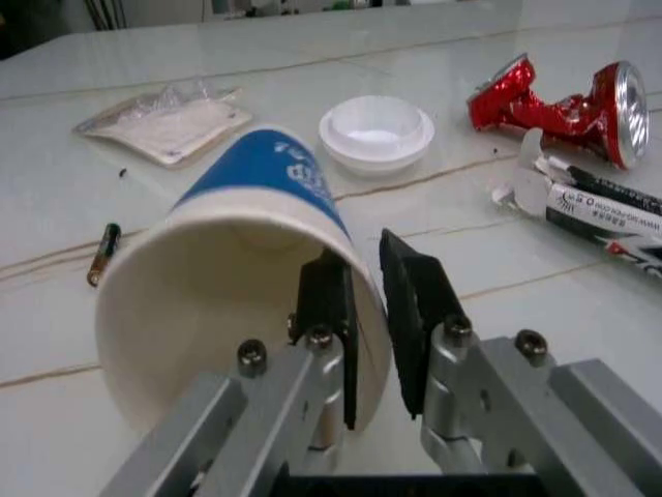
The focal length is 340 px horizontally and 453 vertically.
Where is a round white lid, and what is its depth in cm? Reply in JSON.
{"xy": [375, 129], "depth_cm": 29.1}
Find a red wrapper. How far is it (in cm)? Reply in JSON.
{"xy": [560, 117], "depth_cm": 23.7}
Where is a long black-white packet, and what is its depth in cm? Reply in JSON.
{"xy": [610, 207], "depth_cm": 16.7}
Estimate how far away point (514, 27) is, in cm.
49.5
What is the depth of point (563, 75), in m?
0.35
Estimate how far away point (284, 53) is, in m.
0.50
